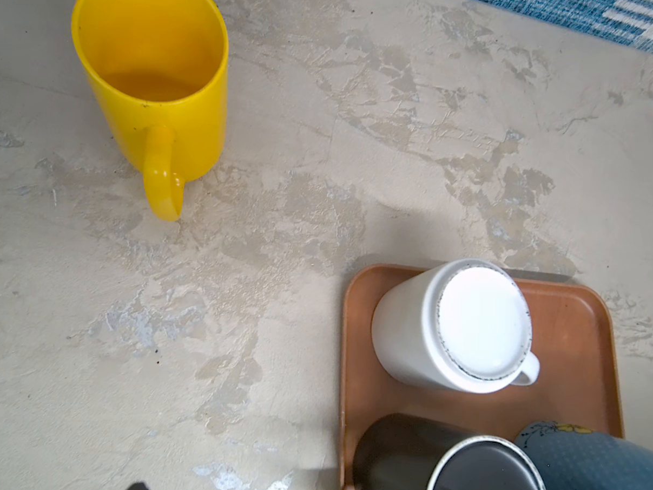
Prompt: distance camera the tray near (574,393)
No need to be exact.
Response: around 337 mm

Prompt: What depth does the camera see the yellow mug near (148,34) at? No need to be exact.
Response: around 238 mm

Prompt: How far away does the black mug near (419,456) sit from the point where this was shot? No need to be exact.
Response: around 214 mm

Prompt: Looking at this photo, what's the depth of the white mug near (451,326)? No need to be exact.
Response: around 227 mm

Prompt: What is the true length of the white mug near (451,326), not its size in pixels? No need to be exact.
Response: around 108 mm

